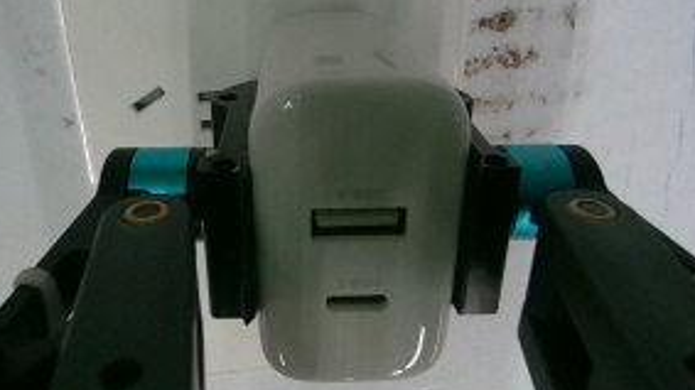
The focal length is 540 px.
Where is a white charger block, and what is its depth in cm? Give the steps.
Position in the image: (359, 128)
Edges: (254, 196), (460, 196)
Size in pixels = 460 - 254 = 206 px
Real size ≈ 3.0 cm
Depth = focal length · real size / size in pixels = 540 · 3.0 / 206 = 7.9 cm
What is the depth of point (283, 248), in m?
0.080
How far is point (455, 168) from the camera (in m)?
0.077
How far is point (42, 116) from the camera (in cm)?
14.3
